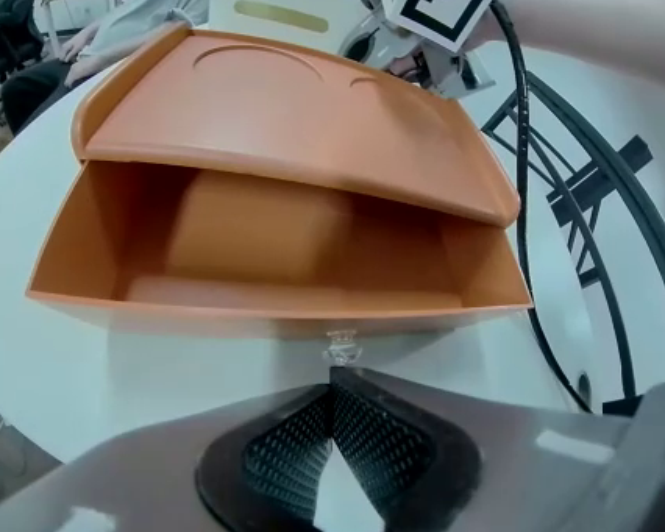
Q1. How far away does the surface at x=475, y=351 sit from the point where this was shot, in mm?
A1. Around 176 mm.

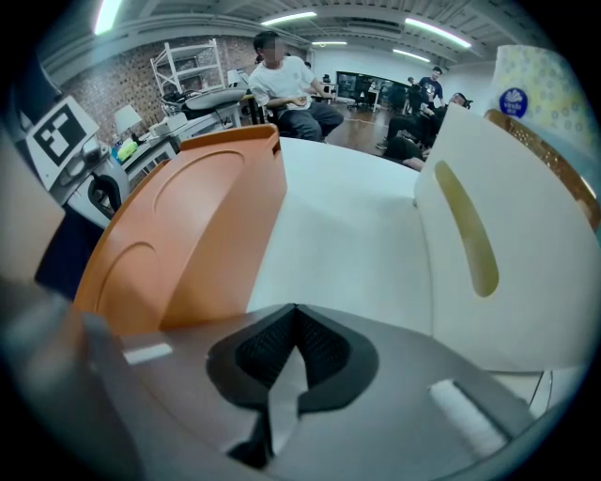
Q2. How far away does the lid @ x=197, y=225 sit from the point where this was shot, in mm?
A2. Around 89 mm.

